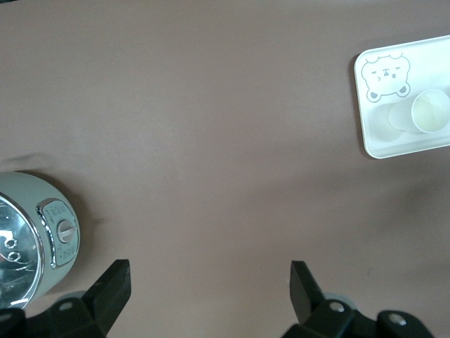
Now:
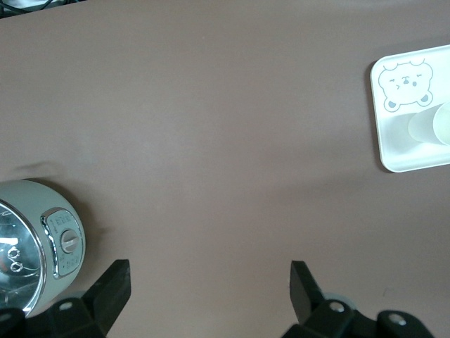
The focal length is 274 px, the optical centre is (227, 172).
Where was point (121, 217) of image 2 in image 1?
[116, 208]
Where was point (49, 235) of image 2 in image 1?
[46, 225]
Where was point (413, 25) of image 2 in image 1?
[392, 21]
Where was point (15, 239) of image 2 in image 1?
[9, 232]
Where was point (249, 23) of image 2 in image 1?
[240, 16]
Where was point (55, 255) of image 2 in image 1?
[52, 246]
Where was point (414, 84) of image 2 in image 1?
[393, 76]
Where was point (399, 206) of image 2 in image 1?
[381, 191]
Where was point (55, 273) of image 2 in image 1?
[53, 263]
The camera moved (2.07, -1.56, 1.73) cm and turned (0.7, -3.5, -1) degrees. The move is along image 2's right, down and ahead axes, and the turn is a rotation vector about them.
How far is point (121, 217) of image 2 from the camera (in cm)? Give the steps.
In image 1: (116, 208)
Lens distortion: small
Corrected for the turn = (116, 208) rotated by (-0.7, 3.5, 1) degrees = (134, 209)
Parallax in x = 134 - 121 = 13 px
Pixels from centre = 134 - 227 = -93 px
Depth = (focal length × move right - pixels from centre × move ahead) / parallax = (274 × 2.07 - (-93) × 1.73) / 13 = (567.18 - (-160.89)) / 13 = 728.07 / 13 = 56.0 cm
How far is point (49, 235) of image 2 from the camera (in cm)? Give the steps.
In image 1: (46, 225)
Lens distortion: small
Corrected for the turn = (46, 225) rotated by (-0.7, 3.5, 1) degrees = (68, 224)
Parallax in x = 68 - 49 = 19 px
Pixels from centre = 68 - 227 = -159 px
Depth = (focal length × move right - pixels from centre × move ahead) / parallax = (274 × 2.07 - (-159) × 1.73) / 19 = (567.18 - (-275.07)) / 19 = 842.25 / 19 = 44.3 cm
